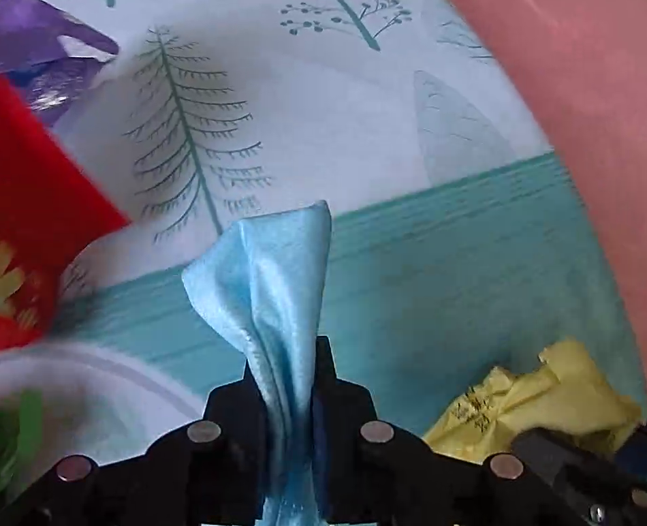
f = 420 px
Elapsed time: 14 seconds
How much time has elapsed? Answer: 14 seconds
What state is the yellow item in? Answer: It is crumpled.
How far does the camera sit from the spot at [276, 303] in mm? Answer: approx. 99 mm
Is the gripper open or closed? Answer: The gripper is closed on the light blue item.
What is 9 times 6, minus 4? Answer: 50
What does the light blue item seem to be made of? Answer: Shiny, satin-like fabric
